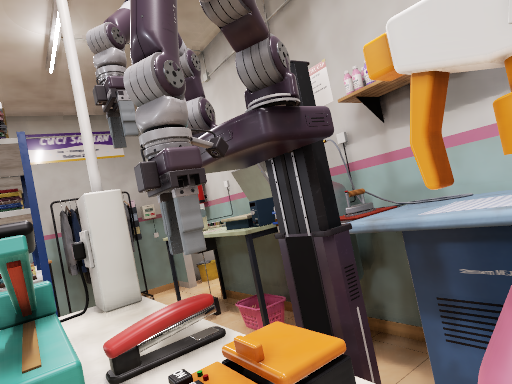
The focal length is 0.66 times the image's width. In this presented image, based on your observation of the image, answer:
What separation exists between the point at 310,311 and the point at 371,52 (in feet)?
3.217

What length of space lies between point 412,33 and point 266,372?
0.207 metres

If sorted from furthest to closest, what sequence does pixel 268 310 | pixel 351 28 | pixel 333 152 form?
pixel 268 310 → pixel 333 152 → pixel 351 28

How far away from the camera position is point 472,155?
1706 mm

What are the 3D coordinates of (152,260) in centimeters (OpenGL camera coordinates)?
(-155.4, -102.8, -515.7)

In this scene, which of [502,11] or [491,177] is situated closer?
[502,11]

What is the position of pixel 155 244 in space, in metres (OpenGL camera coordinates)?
(-1.526, -0.797, -5.216)

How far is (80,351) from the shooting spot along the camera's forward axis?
1.687 ft

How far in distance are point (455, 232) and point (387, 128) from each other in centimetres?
90.9

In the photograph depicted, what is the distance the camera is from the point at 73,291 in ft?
14.870

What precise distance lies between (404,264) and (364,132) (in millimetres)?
857

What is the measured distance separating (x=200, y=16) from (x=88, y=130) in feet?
8.758

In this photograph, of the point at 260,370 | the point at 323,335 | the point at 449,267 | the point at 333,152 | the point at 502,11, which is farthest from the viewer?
the point at 333,152

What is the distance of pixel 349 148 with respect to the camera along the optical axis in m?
2.312

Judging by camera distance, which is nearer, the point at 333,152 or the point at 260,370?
the point at 260,370

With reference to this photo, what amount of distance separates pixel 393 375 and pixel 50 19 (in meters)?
3.394

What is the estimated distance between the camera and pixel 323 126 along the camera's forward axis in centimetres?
83.1

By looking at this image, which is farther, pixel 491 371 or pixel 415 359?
pixel 415 359

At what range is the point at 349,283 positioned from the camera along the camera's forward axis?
0.940 m

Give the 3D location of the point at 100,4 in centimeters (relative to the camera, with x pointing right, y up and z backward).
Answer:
(-119.2, 143.7, -263.4)

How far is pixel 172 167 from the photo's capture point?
0.415 metres

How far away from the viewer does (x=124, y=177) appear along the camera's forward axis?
510.4cm

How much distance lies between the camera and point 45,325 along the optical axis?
0.508m
